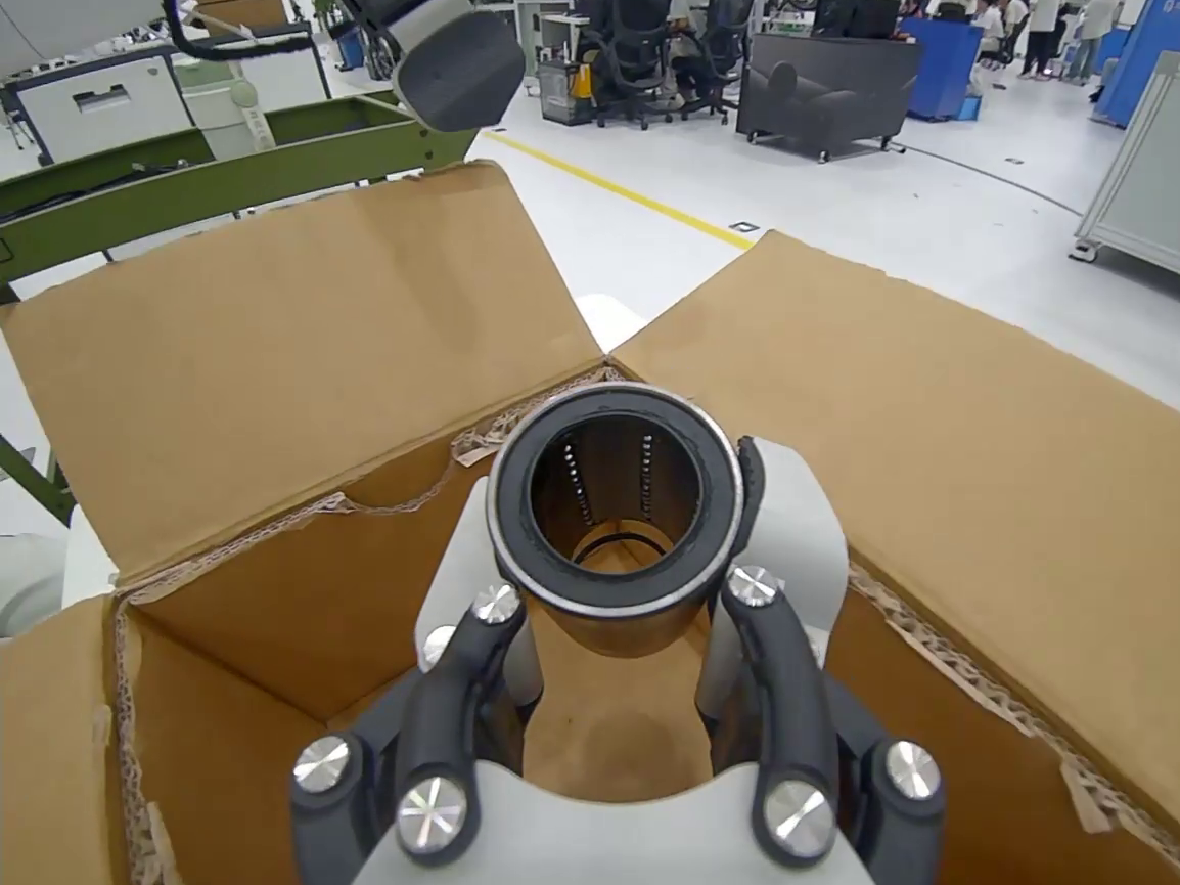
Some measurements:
1. Tell me if the hollow metal cylinder would slide into a 3 cm opening without touching the sides. (yes/no)
No.
2. What's the depth of the hollow metal cylinder in this frame?
12 cm.
